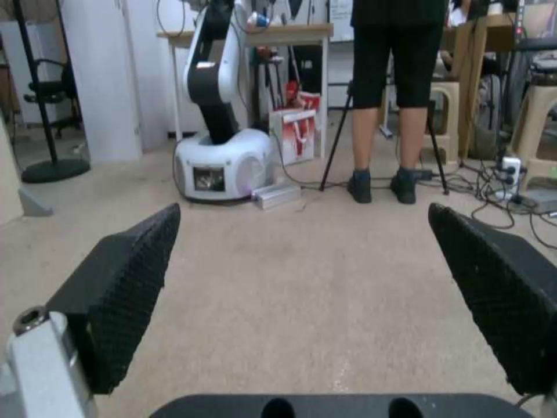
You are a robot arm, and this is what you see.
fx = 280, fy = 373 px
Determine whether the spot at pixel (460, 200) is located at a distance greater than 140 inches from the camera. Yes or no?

No

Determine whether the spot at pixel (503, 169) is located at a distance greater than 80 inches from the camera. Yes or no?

No

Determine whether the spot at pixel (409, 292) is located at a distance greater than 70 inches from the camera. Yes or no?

No

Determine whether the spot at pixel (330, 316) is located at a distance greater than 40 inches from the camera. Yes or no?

No

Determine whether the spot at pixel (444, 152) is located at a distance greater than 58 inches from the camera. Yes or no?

Yes

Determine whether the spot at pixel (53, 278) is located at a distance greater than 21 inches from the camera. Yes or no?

Yes

